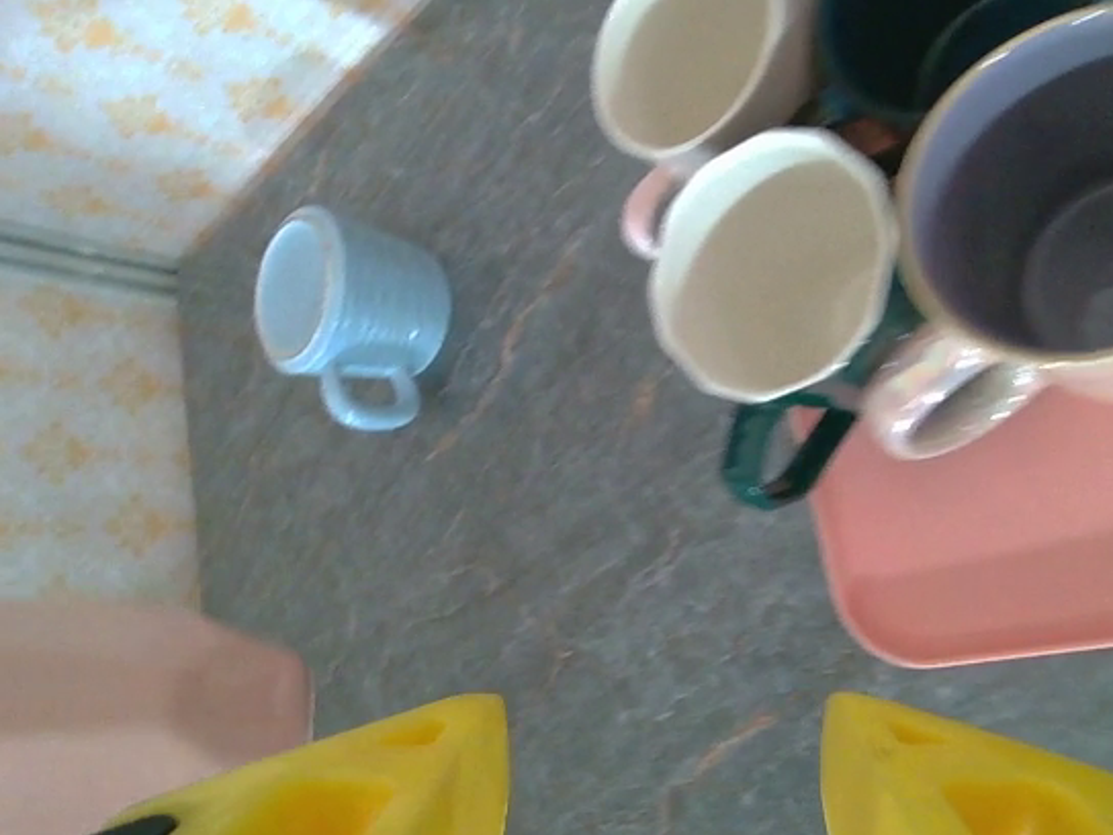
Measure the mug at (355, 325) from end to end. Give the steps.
Physical size ≈ 11.9 cm
Endpoints: (256, 285), (434, 358)
Apparent size = √((434 - 256)² + (358 - 285)²) = 192 px
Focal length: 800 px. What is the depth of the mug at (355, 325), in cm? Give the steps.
Depth = focal length · physical size / apparent size = 800 · 11.9 / 192 = 49.6 cm
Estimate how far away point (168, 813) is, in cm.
6.4
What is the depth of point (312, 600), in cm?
60.9
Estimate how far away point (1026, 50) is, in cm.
19.7
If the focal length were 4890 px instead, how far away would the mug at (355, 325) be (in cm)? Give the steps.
Depth = focal length · physical size / apparent size = 4890 · 11.9 / 192 = 303.1 cm
